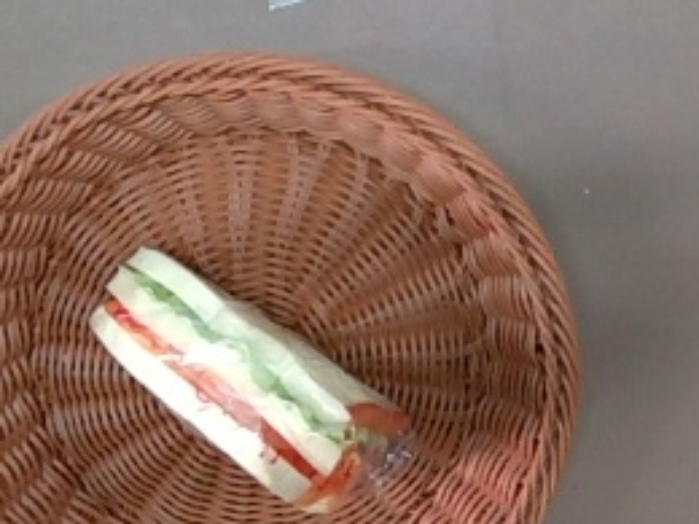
Give me the depth of the sandwich at pixel (254, 380).
Answer:
The depth of the sandwich at pixel (254, 380) is 42.2 cm.
width of the sandwich at pixel (254, 380)?
Answer:
Side to side, the width of the sandwich at pixel (254, 380) is about 5.4 cm.
Find the distance between the basket at pixel (30, 452) and the camera.
Answer:
In this image, the depth of the basket at pixel (30, 452) is roughly 50.2 cm.
